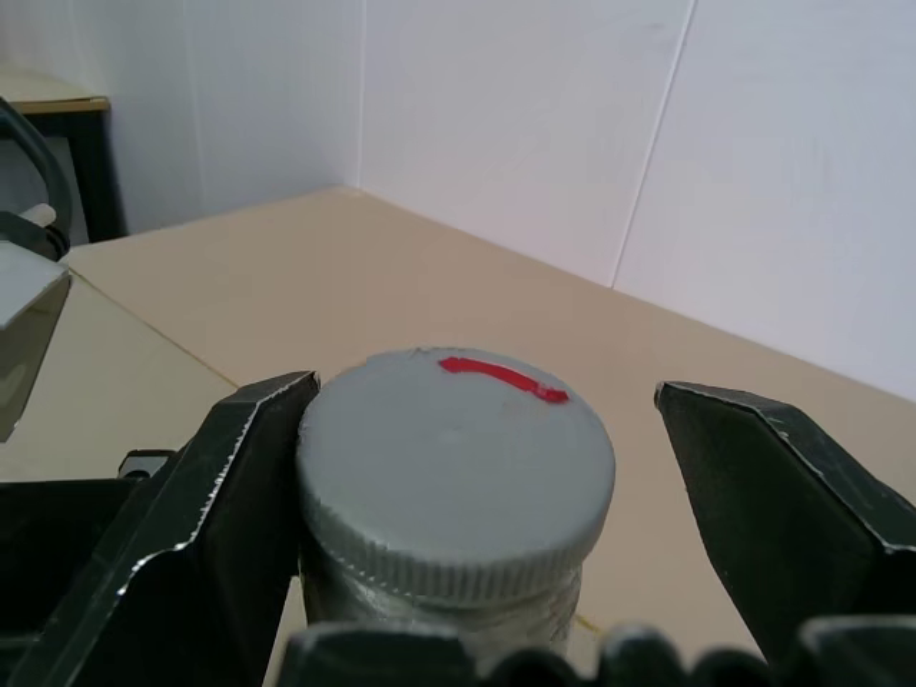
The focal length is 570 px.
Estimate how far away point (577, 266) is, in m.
0.639
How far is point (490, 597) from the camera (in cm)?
6.1
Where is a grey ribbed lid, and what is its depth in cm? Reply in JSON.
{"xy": [455, 487], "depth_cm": 6.8}
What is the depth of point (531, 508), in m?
0.069
